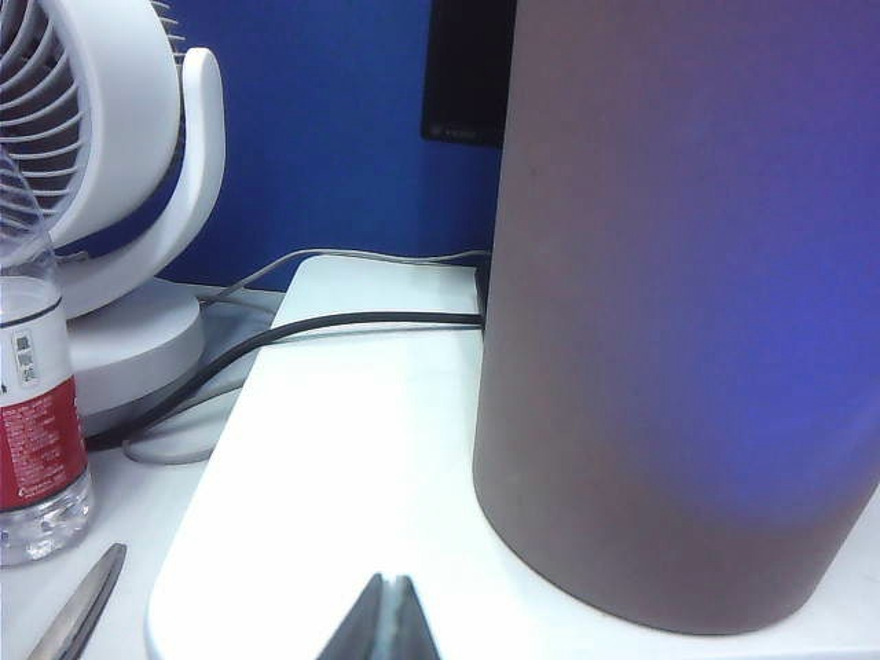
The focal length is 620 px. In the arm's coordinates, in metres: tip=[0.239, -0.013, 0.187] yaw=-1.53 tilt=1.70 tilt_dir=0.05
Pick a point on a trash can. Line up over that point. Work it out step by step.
Trash can: pixel (688, 318)
Spot straight below the gripper: below the image
Error right in the image ≈ 0.079 m
Error up in the image ≈ 0.103 m
Image right, in the arm's axes = (cos(yaw), sin(yaw)) = (cos(-1.53), sin(-1.53)) = (0.041, -0.999)
Image up, in the arm's axes = (-sin(yaw), cos(yaw)) = (0.999, 0.041)
Move = error right · image right + error up · image up = 0.079 · (0.041, -0.999) + 0.103 · (0.999, 0.041) = (0.106, -0.075) m
Target = tip + move = (0.239, -0.013) + (0.106, -0.075) = (0.345, -0.088) m
Length of the move = √(0.106² + (-0.075)²) = 0.130 m
Lined up to begin with (within 0.02 m)? 0.130 ≥ 0.02, so no
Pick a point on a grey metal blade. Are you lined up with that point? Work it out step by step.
Grey metal blade: pixel (76, 605)
Spot straight below the gripper: below the image
Error right in the image ≈ -0.150 m
Error up in the image ≈ 0.144 m
Image right, in the arm's axes = (cos(yaw), sin(yaw)) = (cos(-1.53), sin(-1.53)) = (0.041, -0.999)
Image up, in the arm's axes = (-sin(yaw), cos(yaw)) = (0.999, 0.041)
Move = error right · image right + error up · image up = -0.150 · (0.041, -0.999) + 0.144 · (0.999, 0.041) = (0.138, 0.156) m
Target = tip + move = (0.239, -0.013) + (0.138, 0.156) = (0.377, 0.143) m
Length of the move = √(0.138² + 0.156²) = 0.208 m
Lined up (within 0.02 m)? 0.208 ≥ 0.02, so no
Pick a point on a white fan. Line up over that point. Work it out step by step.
White fan: pixel (98, 138)
Spot straight below the gripper: below the image
Error right in the image ≈ -0.178 m
Error up in the image ≈ 0.264 m
Image right, in the arm's axes = (cos(yaw), sin(yaw)) = (cos(-1.53), sin(-1.53)) = (0.041, -0.999)
Image up, in the arm's axes = (-sin(yaw), cos(yaw)) = (0.999, 0.041)
Move = error right · image right + error up · image up = -0.178 · (0.041, -0.999) + 0.264 · (0.999, 0.041) = (0.256, 0.189) m
Target = tip + move = (0.239, -0.013) + (0.256, 0.189) = (0.495, 0.176) m
Length of the move = √(0.256² + 0.189²) = 0.318 m
Lined up to begin with (within 0.02 m)? 0.318 ≥ 0.02, so no
